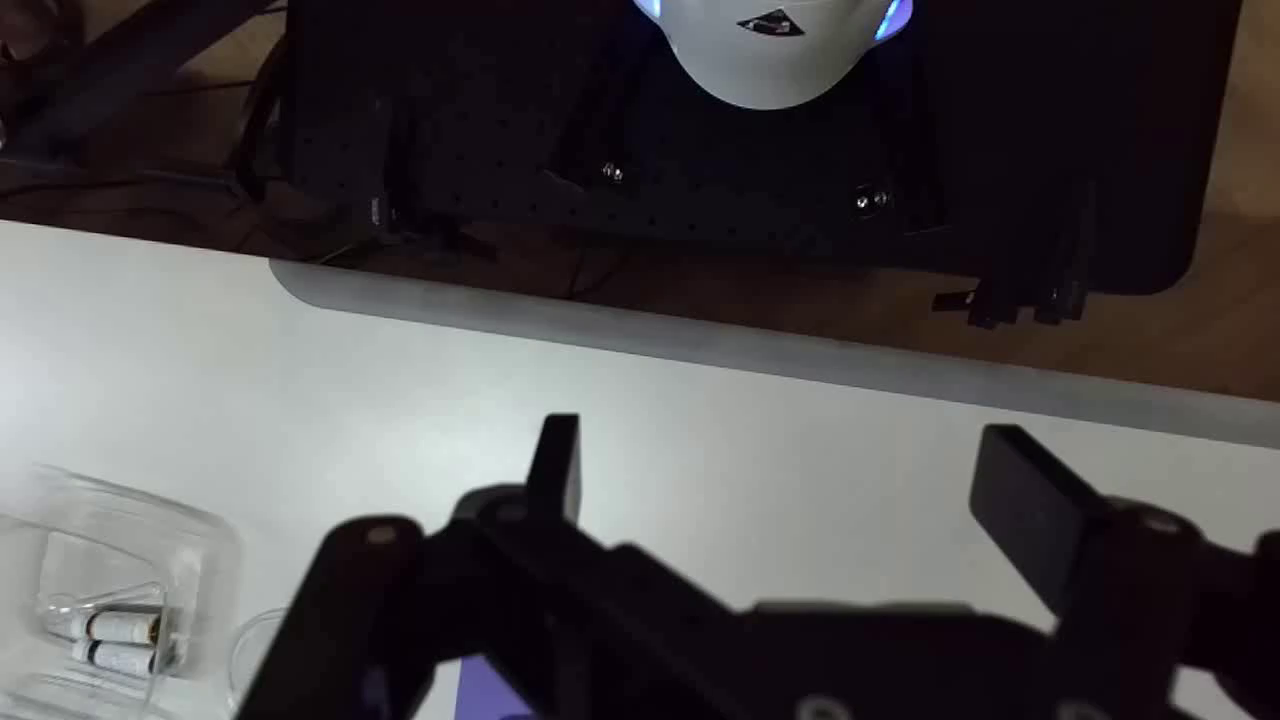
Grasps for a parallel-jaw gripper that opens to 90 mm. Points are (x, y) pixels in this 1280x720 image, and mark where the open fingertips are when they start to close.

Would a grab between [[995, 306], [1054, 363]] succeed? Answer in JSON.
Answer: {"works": false, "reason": "misses"}

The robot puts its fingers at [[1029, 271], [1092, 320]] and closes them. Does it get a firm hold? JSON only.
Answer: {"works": true}

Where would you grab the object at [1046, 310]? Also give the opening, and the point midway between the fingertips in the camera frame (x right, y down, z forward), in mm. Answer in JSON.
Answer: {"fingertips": [[1011, 273], [1098, 323]], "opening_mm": 73, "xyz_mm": [307, -49, 548]}

